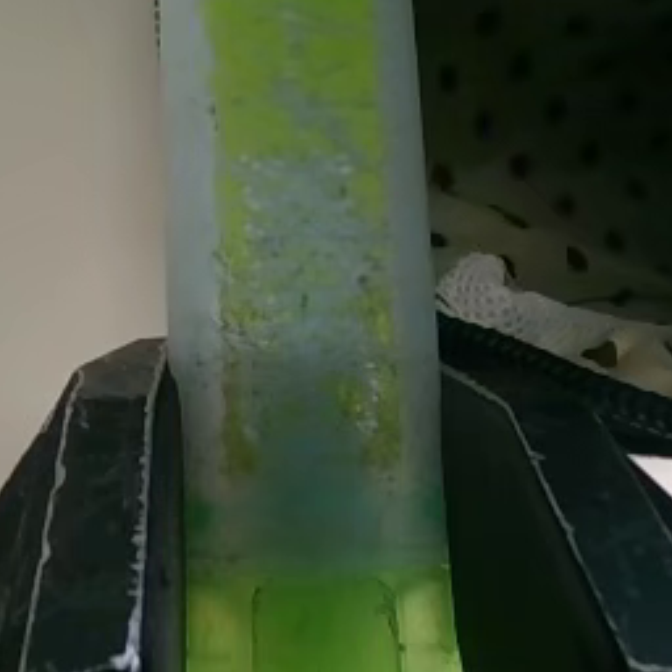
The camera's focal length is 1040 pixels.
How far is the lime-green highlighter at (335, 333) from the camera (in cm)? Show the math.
Real span ≈ 2.2 cm
Edges: (170, 340), (435, 330)
Apparent span = √((435 - 170)² + (340 - 330)²) = 265 px
Depth = focal length × real span / apparent span = 1040 × 2.2 / 265 = 8.6 cm
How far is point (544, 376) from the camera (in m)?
0.08
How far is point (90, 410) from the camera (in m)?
0.08
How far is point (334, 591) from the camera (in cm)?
8.3
